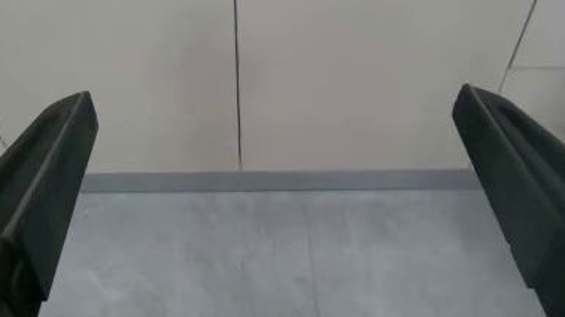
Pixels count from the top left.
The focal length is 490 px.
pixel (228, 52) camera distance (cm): 72.3
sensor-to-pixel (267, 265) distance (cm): 90.4
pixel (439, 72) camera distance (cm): 77.6
